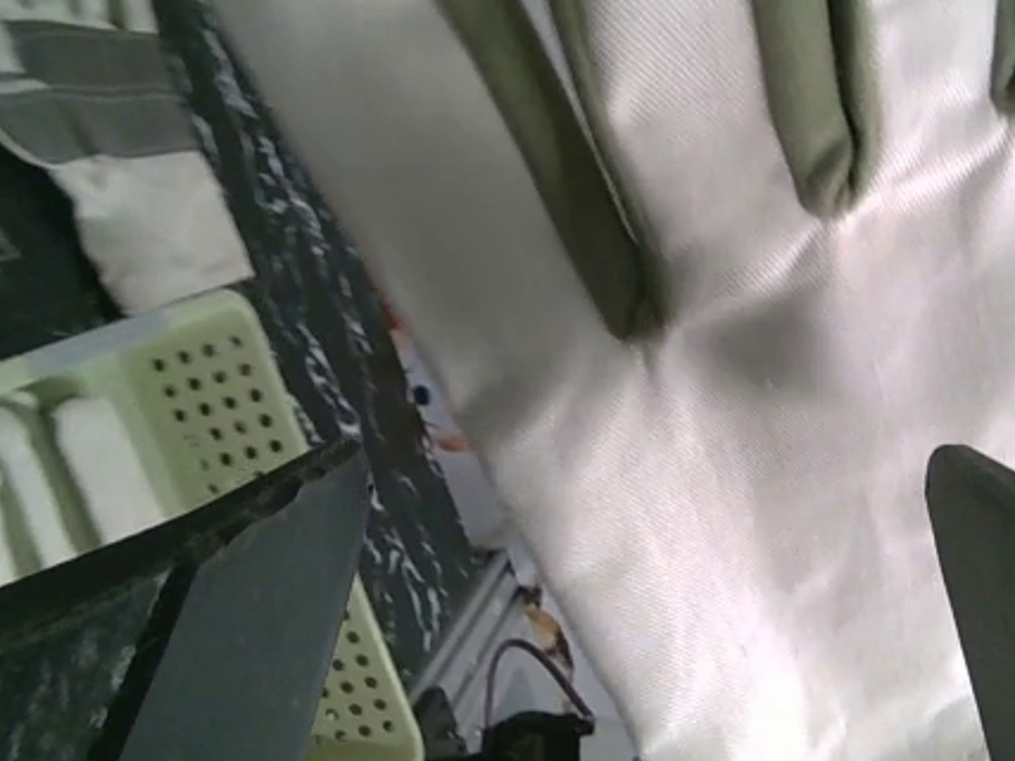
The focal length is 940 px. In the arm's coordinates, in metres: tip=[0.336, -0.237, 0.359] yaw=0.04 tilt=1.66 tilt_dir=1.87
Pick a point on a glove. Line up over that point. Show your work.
Glove: pixel (887, 162)
Spot straight below the gripper: (585, 476)
Offset right in the image ≈ -0.026 m (measured in the arm's xy plane; from this camera angle, the point appears right of the landing spot)
Offset up in the image ≈ 0.024 m
Image right, in the arm's axes = (cos(yaw), sin(yaw)) = (cos(0.04), sin(0.04)) = (0.999, 0.040)
Image up, in the arm's axes = (-sin(yaw), cos(yaw)) = (-0.040, 0.999)
Move = offset right × image right + offset up × image up = -0.026 × (0.999, 0.040) + 0.024 × (-0.040, 0.999) = (-0.027, 0.023) m
New position = tip + move = (0.336, -0.237) + (-0.027, 0.023) = (0.309, -0.214) m
Length of the move = √((-0.027)² + 0.023²) = 0.035 m
Lined up to begin with (within 0.02 m)? 0.035 ≥ 0.02, so no
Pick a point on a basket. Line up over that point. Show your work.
Basket: pixel (188, 376)
Spot straight below the gripper: (585, 476)
Offset right in the image ≈ 0.098 m (measured in the arm's xy plane; from this camera angle, the point appears left of the landing spot)
Offset up in the image ≈ 0.283 m
Image right, in the arm's axes = (cos(yaw), sin(yaw)) = (cos(0.04), sin(0.04)) = (0.999, 0.040)
Image up, in the arm's axes = (-sin(yaw), cos(yaw)) = (-0.040, 0.999)
Move = offset right × image right + offset up × image up = 0.098 × (0.999, 0.040) + 0.283 × (-0.040, 0.999) = (0.087, 0.287) m
New position = tip + move = (0.336, -0.237) + (0.087, 0.287) = (0.423, 0.050) m
Length of the move = √(0.087² + 0.287²) = 0.300 m
Lined up to begin with (within 0.02 m)? 0.300 ≥ 0.02, so no
